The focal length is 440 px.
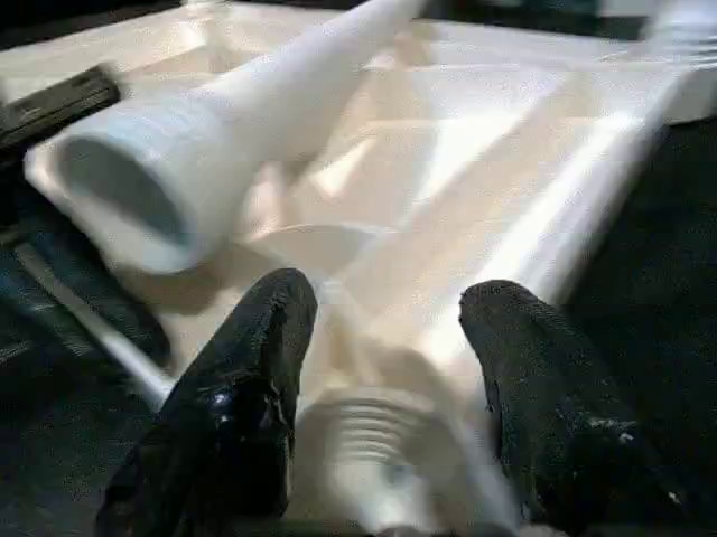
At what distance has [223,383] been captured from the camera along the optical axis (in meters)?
0.073

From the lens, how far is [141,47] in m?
0.420

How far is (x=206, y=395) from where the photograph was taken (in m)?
0.072

